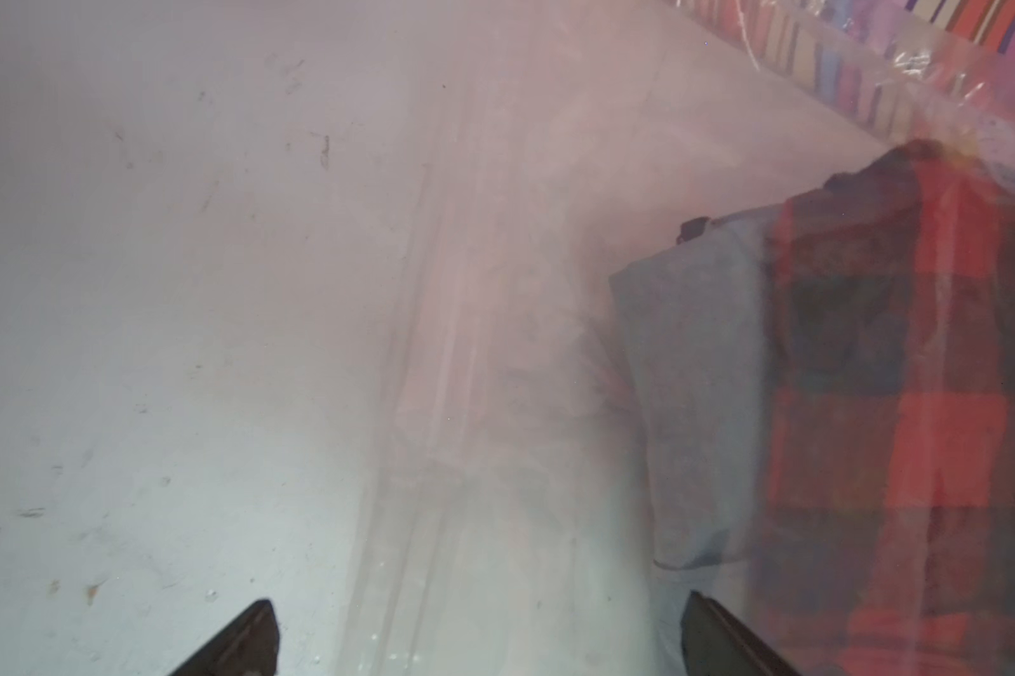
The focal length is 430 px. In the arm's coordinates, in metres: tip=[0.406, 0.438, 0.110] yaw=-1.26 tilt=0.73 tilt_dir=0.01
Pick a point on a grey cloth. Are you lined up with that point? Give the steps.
Grey cloth: pixel (700, 305)
Going straight down, the gripper lands at: (436, 557)
Offset right in the picture ≈ 0.096 m
Offset up in the picture ≈ 0.095 m
Picture right, in the arm's axes = (cos(yaw), sin(yaw)) = (cos(-1.26), sin(-1.26)) = (0.306, -0.952)
Picture up, in the arm's axes = (-sin(yaw), cos(yaw)) = (0.952, 0.306)
Move = offset right × picture right + offset up × picture up = 0.096 × (0.306, -0.952) + 0.095 × (0.952, 0.306) = (0.120, -0.062) m
New position = tip + move = (0.406, 0.438) + (0.120, -0.062) = (0.526, 0.376) m
Length of the move = √(0.120² + (-0.062)²) = 0.135 m
Lined up (within 0.02 m)? 0.135 ≥ 0.02, so no
